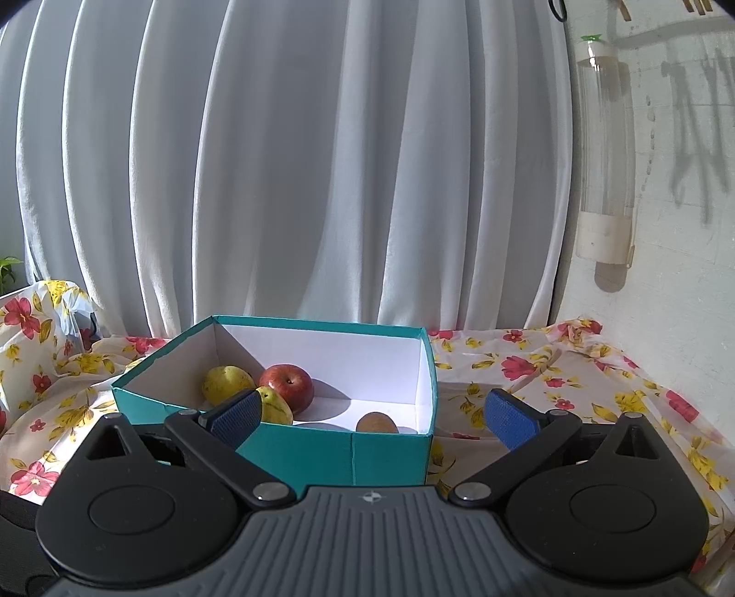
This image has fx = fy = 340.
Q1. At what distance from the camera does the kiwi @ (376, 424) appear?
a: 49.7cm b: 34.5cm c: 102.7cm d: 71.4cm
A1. b: 34.5cm

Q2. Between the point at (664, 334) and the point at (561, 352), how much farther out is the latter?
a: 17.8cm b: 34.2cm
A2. a: 17.8cm

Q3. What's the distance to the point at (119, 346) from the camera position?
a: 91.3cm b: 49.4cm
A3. b: 49.4cm

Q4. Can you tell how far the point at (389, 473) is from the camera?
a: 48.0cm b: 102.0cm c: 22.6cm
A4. c: 22.6cm

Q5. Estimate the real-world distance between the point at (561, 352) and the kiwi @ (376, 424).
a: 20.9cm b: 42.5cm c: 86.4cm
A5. b: 42.5cm

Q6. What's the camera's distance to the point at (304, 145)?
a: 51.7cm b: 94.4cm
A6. a: 51.7cm

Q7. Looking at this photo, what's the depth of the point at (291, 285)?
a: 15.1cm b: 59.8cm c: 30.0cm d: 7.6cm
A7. b: 59.8cm

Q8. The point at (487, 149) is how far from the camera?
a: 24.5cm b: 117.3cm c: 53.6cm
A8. c: 53.6cm

